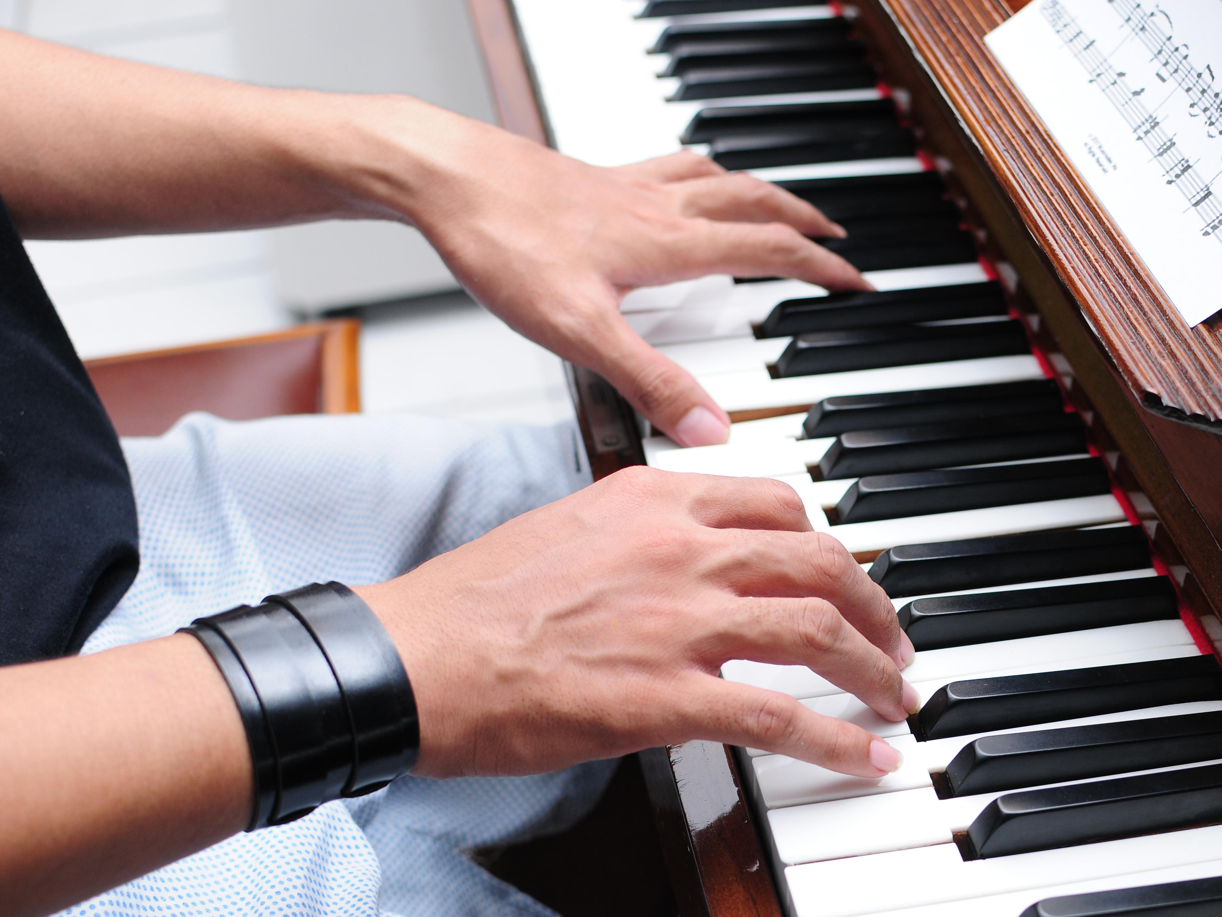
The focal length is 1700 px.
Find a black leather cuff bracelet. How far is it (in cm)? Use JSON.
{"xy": [313, 698], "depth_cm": 44.7}
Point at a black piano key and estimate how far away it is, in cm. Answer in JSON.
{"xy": [1171, 909], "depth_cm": 47.1}
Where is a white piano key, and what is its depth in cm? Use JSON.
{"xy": [1012, 872], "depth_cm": 48.3}
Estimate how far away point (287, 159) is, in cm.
64.0
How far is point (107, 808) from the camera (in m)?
0.42
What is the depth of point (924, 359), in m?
0.63
